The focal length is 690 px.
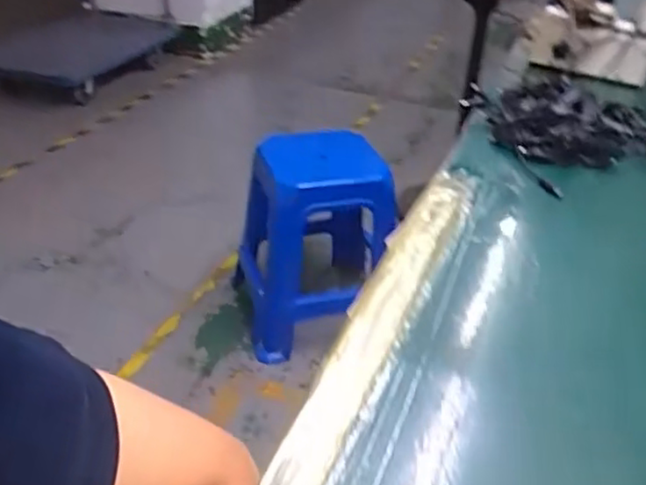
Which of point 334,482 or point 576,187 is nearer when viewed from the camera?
point 334,482

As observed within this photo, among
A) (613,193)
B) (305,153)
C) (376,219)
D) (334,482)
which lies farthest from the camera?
(376,219)

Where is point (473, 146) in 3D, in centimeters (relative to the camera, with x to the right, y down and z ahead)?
(18.1, -11.6, 83.0)

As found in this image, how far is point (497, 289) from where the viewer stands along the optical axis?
632mm

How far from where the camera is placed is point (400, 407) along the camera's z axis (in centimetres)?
48.6

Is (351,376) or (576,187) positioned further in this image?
(576,187)

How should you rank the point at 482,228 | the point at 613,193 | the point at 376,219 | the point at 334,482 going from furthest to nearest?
the point at 376,219, the point at 613,193, the point at 482,228, the point at 334,482

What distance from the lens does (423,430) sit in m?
0.470

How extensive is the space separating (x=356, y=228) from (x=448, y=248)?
3.712ft

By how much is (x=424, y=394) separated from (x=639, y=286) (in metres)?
0.272

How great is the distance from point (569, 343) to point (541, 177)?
282 mm

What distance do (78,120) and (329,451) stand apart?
2445 mm

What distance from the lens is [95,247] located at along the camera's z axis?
81.12 inches

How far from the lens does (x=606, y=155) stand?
0.850m

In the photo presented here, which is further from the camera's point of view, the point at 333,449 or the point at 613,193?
the point at 613,193

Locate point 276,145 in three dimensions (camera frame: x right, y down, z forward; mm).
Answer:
(-105, -220, 1557)

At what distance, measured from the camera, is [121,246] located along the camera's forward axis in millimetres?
2062

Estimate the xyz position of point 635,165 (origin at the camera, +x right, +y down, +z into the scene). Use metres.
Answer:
(0.379, -0.093, 0.842)

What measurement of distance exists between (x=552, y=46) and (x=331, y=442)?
2.934ft

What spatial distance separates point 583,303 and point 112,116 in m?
2.326

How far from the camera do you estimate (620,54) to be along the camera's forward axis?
42.34 inches

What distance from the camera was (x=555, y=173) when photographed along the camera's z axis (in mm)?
820

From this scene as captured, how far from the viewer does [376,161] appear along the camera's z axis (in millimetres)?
1563
